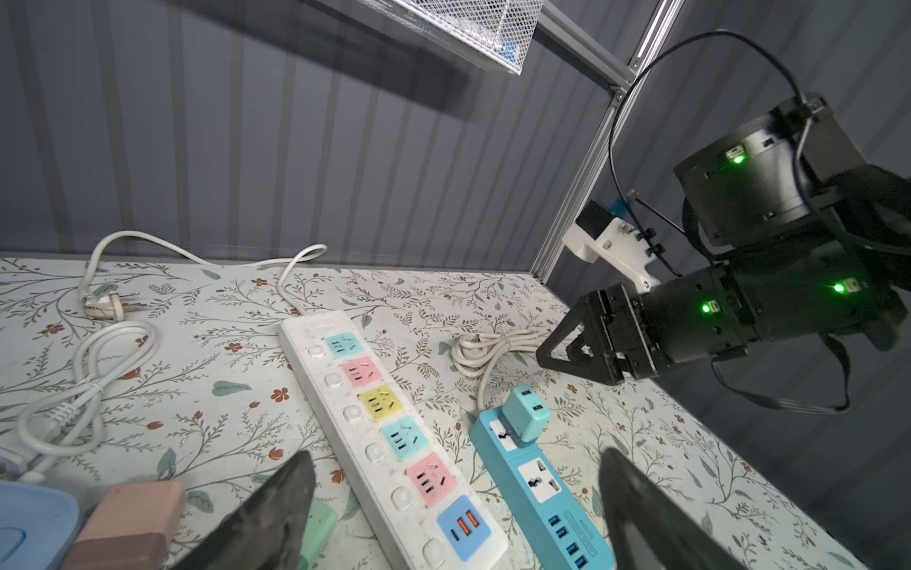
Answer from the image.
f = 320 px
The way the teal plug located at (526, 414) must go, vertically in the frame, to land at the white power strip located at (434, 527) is down.
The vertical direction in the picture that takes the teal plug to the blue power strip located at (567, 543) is down.
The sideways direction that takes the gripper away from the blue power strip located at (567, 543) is left.
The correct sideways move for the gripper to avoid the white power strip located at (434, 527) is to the right.
